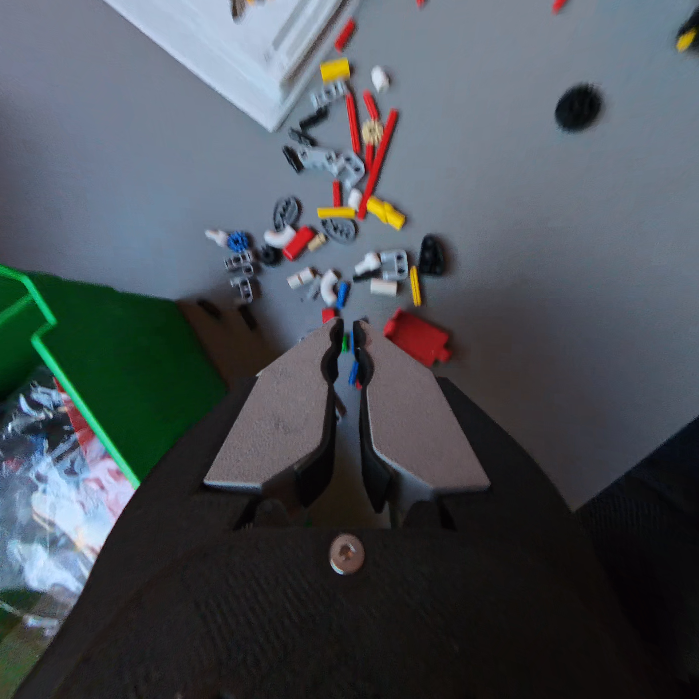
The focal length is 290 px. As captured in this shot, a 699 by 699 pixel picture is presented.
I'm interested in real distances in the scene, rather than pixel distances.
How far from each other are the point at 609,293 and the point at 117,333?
0.885 ft

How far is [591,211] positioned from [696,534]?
0.228 m

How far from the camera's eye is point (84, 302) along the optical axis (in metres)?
0.132

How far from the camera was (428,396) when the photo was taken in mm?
88

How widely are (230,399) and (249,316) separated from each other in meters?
0.125

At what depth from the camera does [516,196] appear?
17.3 centimetres

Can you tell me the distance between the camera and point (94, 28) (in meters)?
0.185

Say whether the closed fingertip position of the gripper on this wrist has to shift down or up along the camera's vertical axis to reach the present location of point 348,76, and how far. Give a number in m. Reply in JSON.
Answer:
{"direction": "up", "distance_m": 0.146}

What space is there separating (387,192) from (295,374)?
0.464 feet

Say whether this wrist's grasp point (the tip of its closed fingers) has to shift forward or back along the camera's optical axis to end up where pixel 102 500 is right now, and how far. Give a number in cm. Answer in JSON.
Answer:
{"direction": "forward", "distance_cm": 2.2}

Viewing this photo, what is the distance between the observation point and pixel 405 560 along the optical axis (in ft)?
0.161

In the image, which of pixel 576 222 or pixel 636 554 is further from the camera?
pixel 636 554

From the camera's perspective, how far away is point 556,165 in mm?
168

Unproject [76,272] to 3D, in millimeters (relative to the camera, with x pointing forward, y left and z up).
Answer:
(211, 197, 55)

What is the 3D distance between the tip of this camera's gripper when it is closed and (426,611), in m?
0.122

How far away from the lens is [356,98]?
17.5 centimetres

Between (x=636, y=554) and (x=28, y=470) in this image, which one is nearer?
(x=28, y=470)

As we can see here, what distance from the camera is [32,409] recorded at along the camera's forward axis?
17.3 centimetres

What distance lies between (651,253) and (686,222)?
0.022 metres

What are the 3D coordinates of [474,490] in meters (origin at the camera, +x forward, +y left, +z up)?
(0.064, -0.027, -0.031)

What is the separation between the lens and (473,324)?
0.612 ft

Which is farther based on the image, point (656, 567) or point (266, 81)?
point (656, 567)

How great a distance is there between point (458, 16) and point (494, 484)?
0.238m

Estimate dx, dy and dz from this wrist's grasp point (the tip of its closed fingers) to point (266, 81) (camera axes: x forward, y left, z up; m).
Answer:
(0.021, 0.049, 0.144)

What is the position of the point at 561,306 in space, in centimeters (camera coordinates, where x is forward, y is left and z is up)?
(17.9, -12.9, 2.6)
